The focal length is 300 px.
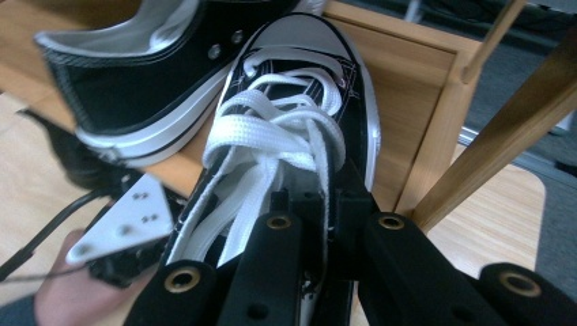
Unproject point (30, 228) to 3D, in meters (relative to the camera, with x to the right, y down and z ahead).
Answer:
(-0.323, 0.084, 0.369)

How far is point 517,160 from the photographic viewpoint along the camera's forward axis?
1.10 meters

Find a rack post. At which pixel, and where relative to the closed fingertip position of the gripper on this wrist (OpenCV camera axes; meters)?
(502, 116), offset (0.058, -0.021, -0.021)

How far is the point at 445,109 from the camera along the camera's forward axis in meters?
0.21

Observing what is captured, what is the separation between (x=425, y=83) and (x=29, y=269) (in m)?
0.46

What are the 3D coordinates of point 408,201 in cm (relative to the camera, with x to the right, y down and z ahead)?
(7.0, 2.3, 17.0)

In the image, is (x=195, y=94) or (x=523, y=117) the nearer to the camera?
(x=523, y=117)

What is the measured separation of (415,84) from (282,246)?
0.20 metres

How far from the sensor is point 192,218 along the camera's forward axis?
0.10 meters

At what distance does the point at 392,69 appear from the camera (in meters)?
0.23

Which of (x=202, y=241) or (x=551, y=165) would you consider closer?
(x=202, y=241)

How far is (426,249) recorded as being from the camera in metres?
0.06

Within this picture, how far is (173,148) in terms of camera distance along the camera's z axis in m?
0.19

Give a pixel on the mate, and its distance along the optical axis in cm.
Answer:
[136,75], 14.9 cm

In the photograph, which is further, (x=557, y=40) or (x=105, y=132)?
(x=557, y=40)

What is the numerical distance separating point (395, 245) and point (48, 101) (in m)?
0.27

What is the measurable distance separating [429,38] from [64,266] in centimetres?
38.1

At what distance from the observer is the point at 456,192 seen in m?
0.11

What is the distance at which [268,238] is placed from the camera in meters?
0.07
